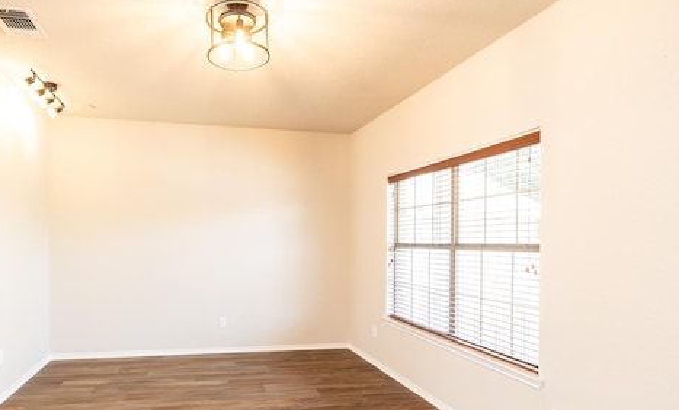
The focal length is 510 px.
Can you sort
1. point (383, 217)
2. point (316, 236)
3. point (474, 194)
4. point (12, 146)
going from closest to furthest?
point (474, 194) → point (12, 146) → point (383, 217) → point (316, 236)

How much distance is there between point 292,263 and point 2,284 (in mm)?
2849

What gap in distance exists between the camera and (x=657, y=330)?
2053 mm

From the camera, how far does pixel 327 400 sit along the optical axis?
13.3 feet

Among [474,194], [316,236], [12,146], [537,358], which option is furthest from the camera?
[316,236]

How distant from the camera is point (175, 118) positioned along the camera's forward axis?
18.0 ft

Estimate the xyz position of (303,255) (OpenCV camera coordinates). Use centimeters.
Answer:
(-42, 59, 603)

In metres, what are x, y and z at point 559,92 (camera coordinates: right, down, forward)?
(1.15, -0.59, 2.67)

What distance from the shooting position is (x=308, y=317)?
5.99m

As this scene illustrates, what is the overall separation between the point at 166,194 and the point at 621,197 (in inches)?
183

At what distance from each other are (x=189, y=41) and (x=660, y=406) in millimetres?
3181

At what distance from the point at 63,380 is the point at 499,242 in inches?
155

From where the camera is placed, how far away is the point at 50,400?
4044mm

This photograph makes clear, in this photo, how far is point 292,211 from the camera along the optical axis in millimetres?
6040

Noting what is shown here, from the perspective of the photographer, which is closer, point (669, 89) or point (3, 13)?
point (669, 89)

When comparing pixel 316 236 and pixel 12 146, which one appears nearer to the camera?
pixel 12 146

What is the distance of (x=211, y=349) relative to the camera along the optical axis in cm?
571

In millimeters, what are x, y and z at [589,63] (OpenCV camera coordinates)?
(1214, -687, 2475)

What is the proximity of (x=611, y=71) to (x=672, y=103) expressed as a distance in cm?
38

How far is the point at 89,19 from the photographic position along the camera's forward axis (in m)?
3.02

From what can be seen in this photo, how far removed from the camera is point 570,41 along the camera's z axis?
2.61 m

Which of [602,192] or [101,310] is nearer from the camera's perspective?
[602,192]

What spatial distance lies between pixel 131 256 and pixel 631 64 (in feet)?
16.3
